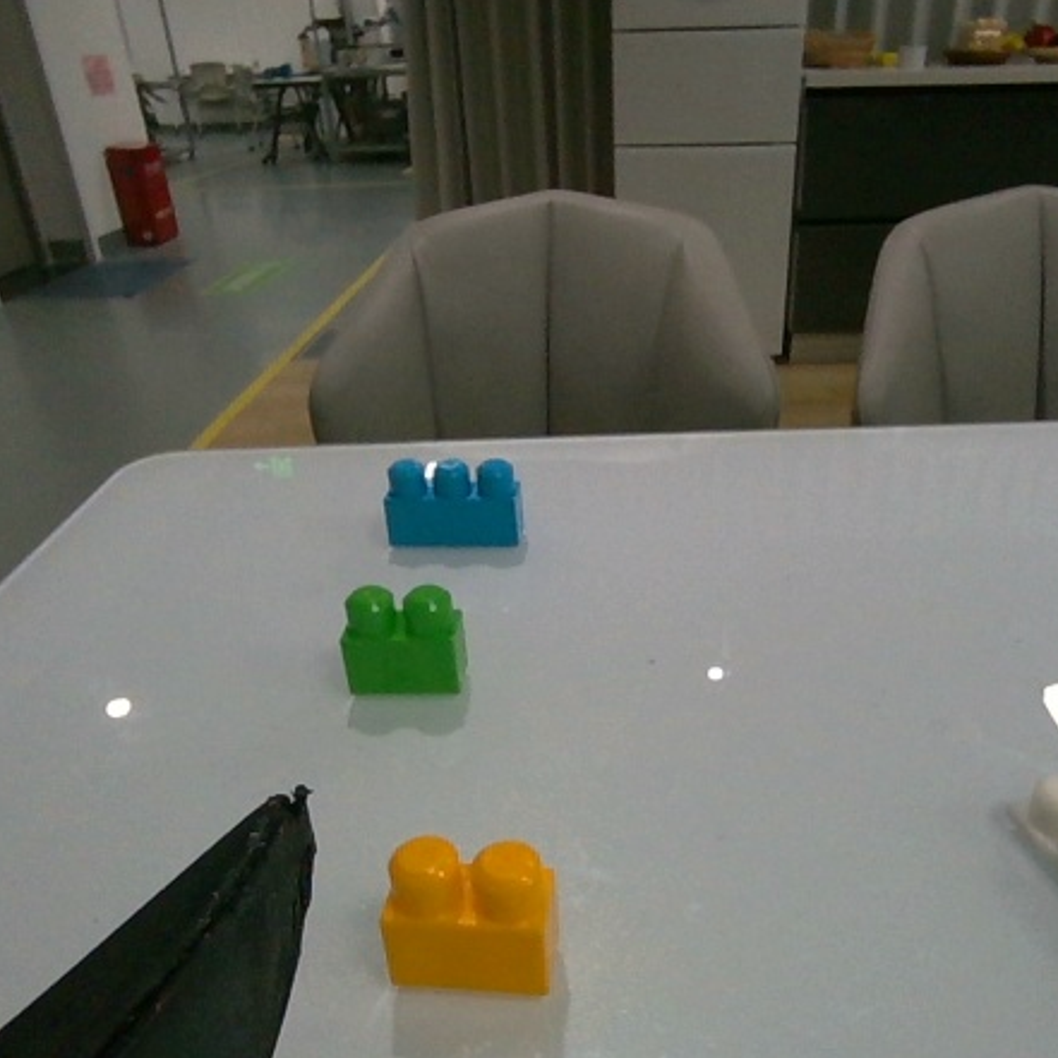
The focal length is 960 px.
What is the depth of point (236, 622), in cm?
62.4
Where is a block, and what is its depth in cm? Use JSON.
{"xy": [461, 924], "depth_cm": 35.6}
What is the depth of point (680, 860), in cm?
43.3
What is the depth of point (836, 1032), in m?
0.356
